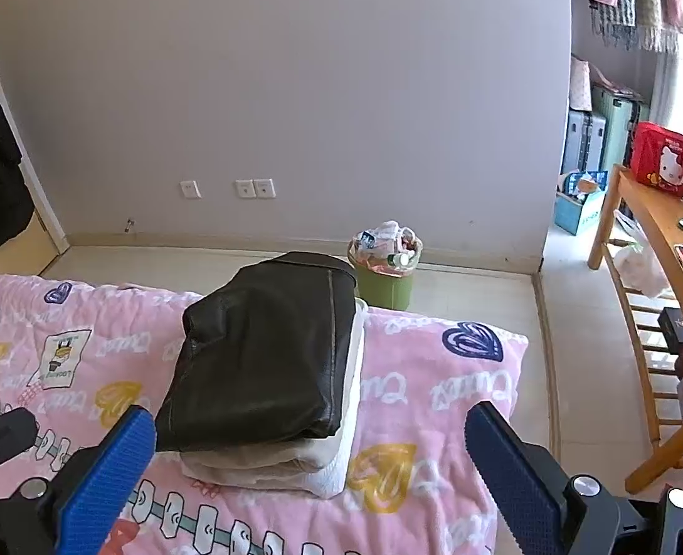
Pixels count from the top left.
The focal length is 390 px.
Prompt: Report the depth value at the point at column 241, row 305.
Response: 60.2 centimeters

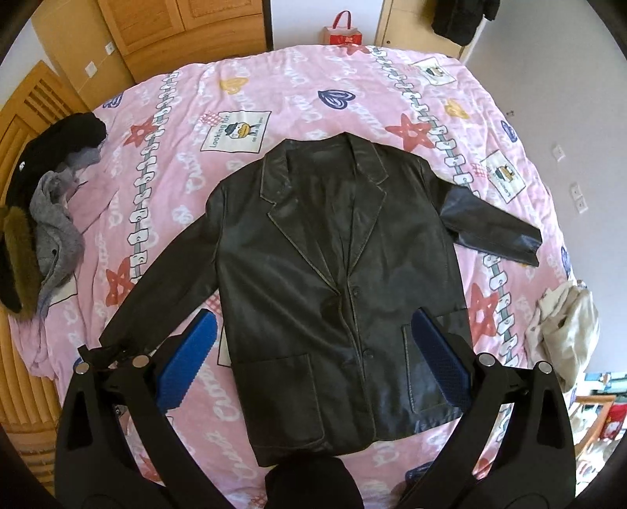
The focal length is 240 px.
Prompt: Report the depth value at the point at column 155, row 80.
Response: 72.2 centimeters

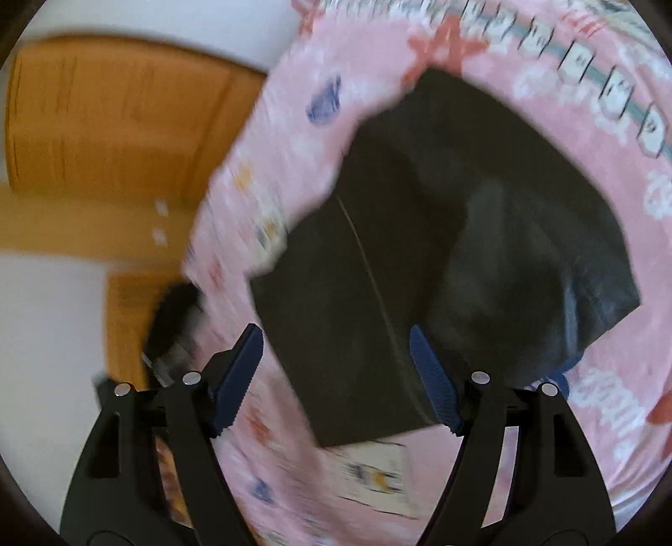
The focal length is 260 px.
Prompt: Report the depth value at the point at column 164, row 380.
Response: 68.1 centimeters

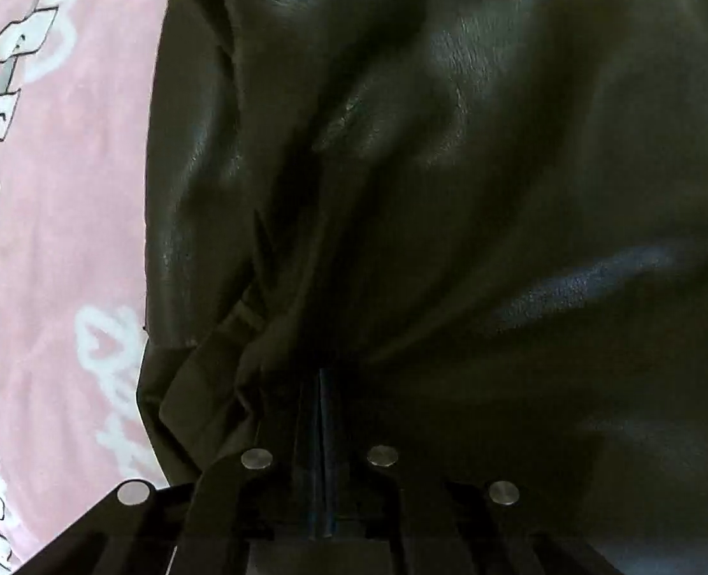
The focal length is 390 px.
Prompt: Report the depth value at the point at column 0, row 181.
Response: 16.5 centimeters

